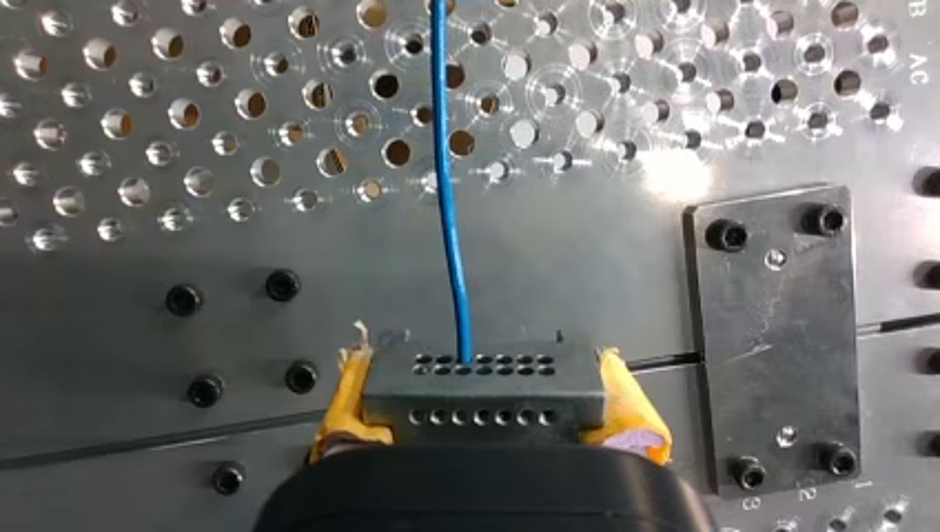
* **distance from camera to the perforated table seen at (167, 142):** 20.1 cm.
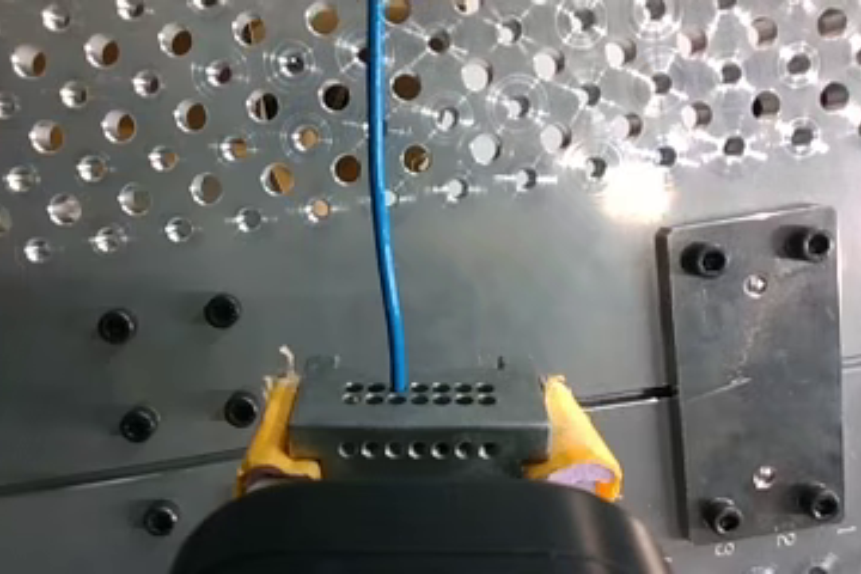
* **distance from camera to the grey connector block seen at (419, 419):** 11.0 cm.
